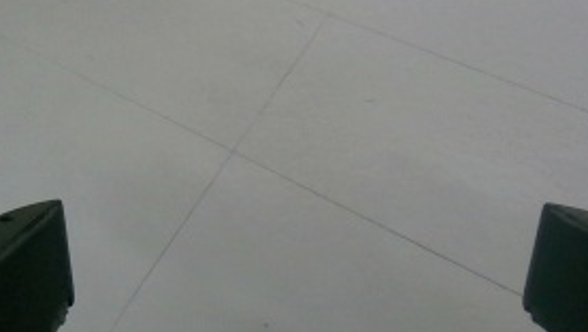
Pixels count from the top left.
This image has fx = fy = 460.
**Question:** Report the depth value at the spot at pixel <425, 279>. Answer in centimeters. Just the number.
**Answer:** 18.2

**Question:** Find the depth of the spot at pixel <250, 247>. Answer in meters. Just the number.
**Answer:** 0.188

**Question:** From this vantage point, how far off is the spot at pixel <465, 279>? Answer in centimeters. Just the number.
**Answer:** 18.2

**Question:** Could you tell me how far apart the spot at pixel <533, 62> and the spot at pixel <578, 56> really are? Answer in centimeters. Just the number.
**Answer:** 2.1

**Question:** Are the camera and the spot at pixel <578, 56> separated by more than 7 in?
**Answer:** Yes

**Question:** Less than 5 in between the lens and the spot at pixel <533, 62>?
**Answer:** No

